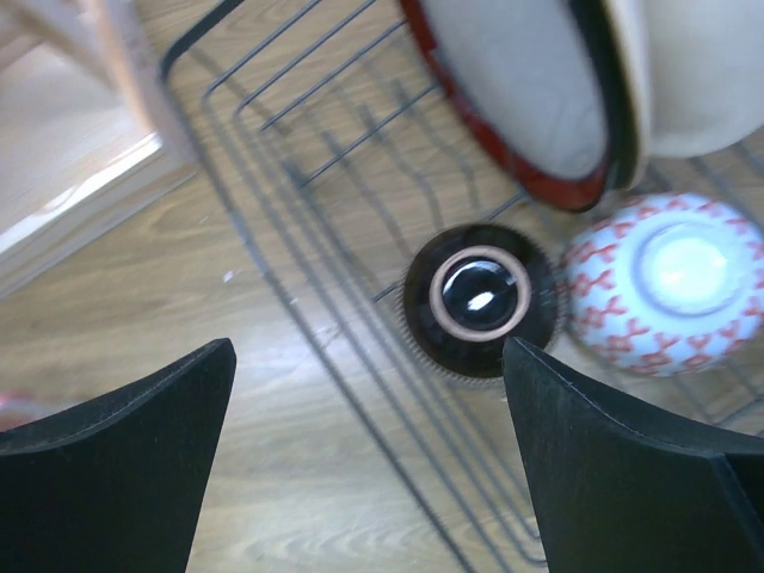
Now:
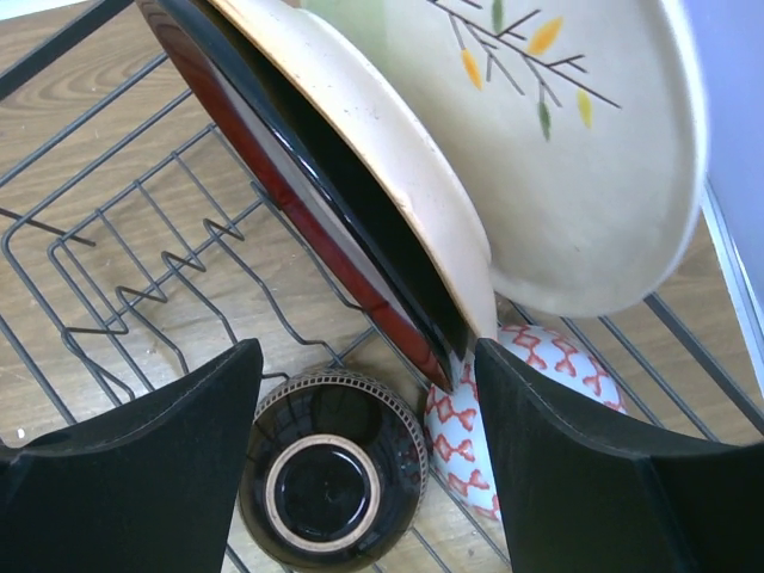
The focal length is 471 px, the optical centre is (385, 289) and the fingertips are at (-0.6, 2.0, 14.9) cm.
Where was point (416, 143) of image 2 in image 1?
out of view
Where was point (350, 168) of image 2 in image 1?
out of view
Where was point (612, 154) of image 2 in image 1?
out of view
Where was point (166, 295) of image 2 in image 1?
[339, 174]
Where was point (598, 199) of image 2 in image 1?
out of view
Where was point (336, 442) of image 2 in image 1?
[495, 254]
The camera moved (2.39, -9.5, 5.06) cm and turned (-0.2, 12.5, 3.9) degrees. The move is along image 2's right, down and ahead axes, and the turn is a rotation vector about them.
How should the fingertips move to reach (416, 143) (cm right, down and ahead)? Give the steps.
Match in image 1: out of view, so can't triangulate
Estimated depth ≈ 13.6 cm
Right of the camera = (x - centre x) × depth / focal length = (416 - 385) × 13.6 / 471 = 0.9 cm
Down from the camera = (y - centre y) × depth / focal length = (143 - 289) × 13.6 / 471 = -4.2 cm
Offset = (right, down, depth) - fingertips = (0.9, -4.2, 13.6) - (-0.6, 2.0, 14.9) = (1.5, -6.2, -1.3) cm
If I closed now, would that point be between the fingertips? no
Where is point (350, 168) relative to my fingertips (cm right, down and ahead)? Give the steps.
Match in image 1: out of view, so can't triangulate
Estimated depth ≈ 11.9 cm
Right of the camera = (x - centre x) × depth / focal length = (350 - 385) × 11.9 / 471 = -0.9 cm
Down from the camera = (y - centre y) × depth / focal length = (168 - 289) × 11.9 / 471 = -3.1 cm
Offset = (right, down, depth) - fingertips = (-0.9, -3.1, 11.9) - (-0.6, 2.0, 14.9) = (-0.3, -5.1, -3.0) cm
If I closed now, would that point be between the fingertips? no
